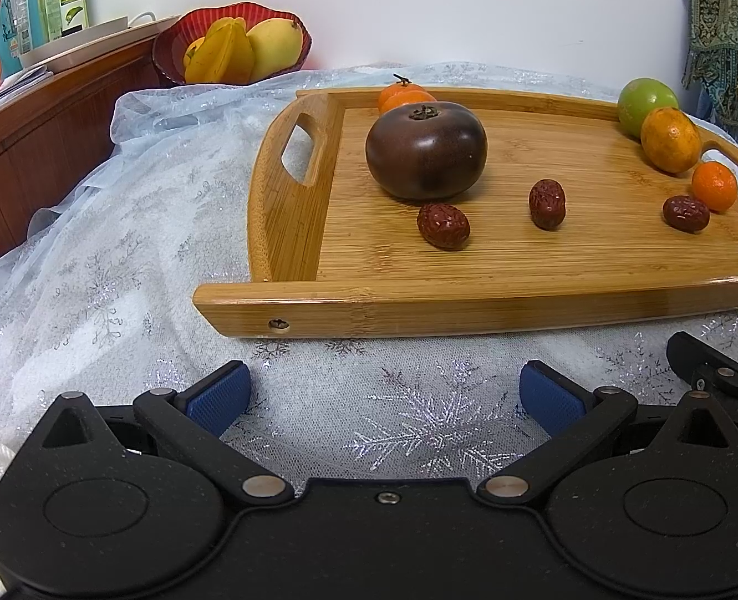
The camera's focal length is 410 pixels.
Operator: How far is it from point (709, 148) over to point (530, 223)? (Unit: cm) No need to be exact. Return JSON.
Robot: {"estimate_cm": 24}
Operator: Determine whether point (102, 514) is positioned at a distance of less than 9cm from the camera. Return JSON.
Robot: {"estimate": true}
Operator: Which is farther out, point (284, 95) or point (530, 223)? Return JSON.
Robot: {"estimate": "point (284, 95)"}
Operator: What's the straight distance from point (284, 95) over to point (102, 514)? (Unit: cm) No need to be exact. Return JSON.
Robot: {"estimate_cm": 41}
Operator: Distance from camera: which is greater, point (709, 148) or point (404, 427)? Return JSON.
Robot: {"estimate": "point (709, 148)"}
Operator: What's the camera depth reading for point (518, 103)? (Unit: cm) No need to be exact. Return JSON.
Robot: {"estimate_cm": 32}
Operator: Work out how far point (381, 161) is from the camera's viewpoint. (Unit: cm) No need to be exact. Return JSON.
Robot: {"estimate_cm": 20}
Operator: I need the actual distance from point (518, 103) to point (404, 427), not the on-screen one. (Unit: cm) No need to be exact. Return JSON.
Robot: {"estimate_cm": 30}
